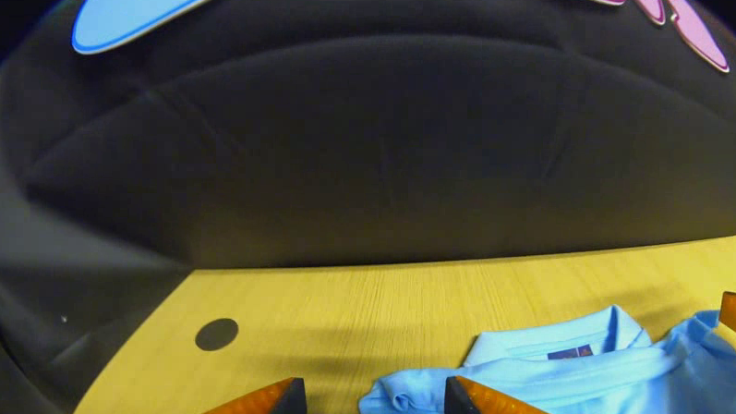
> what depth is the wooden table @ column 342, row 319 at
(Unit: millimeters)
266 millimeters
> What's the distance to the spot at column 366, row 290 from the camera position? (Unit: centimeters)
30.6 centimeters
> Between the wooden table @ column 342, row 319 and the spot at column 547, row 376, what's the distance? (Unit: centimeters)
19.5 centimeters
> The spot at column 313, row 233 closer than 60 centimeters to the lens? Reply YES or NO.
YES
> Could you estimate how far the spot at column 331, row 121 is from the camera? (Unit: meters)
0.219 meters
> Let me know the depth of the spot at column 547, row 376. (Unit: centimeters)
15.1 centimeters
